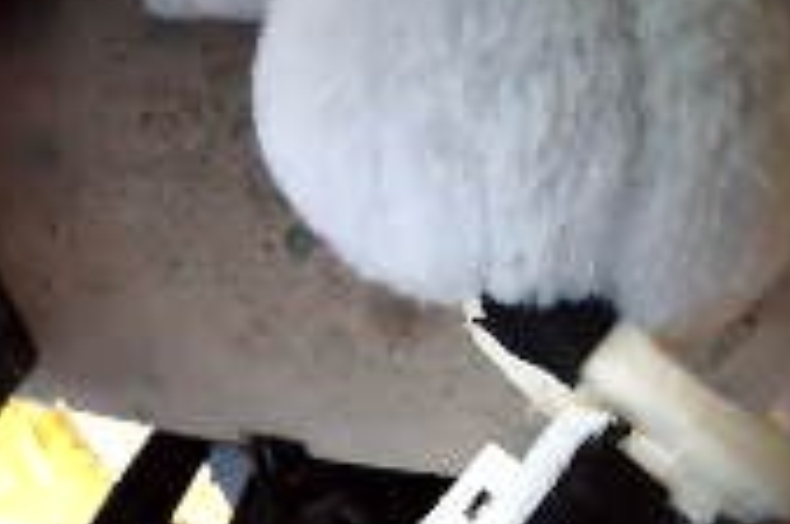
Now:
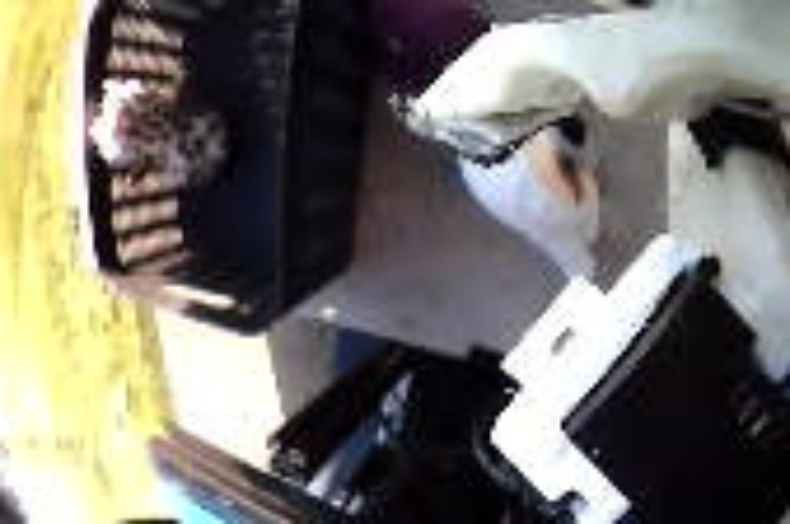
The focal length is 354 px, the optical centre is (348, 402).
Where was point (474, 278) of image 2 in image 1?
[182, 335]
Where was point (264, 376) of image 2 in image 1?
hidden
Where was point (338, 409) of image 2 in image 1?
out of view
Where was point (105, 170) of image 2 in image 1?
out of view
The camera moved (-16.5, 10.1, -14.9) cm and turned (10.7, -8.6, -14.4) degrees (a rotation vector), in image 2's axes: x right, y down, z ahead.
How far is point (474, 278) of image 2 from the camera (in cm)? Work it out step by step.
In image 1: (182, 335)
Lens distortion: too large to triangulate
Depth ≈ 31.4 cm
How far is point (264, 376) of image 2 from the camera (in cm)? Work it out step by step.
In image 1: hidden, so can't triangulate
Depth ≈ 130.0 cm
